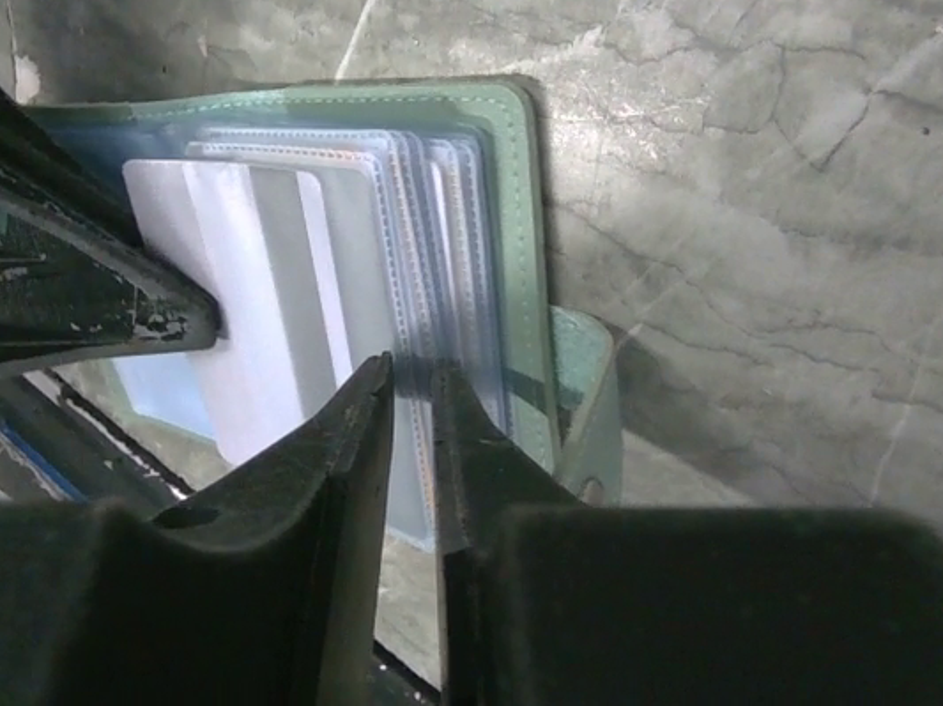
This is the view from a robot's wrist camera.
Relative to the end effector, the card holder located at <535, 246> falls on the right.
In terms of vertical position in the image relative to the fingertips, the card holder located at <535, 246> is further up.
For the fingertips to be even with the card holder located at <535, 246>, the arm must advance 0.011 metres.
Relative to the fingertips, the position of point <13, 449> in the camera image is lower.
